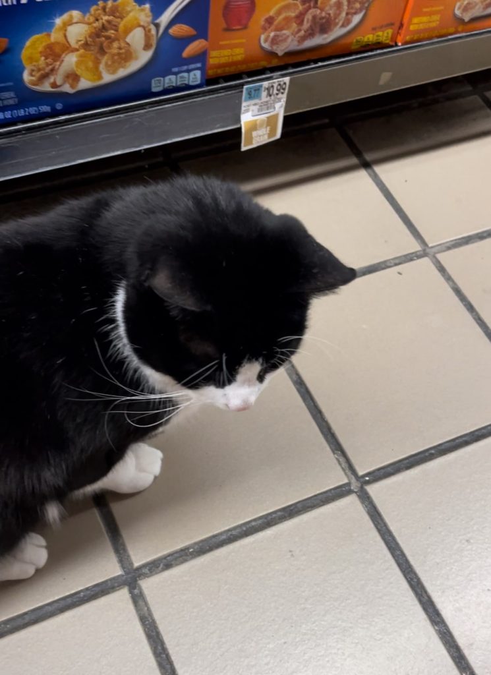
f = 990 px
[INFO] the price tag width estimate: 3.7 centimeters
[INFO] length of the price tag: 6.3 centimeters
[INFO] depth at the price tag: 85.2 centimeters
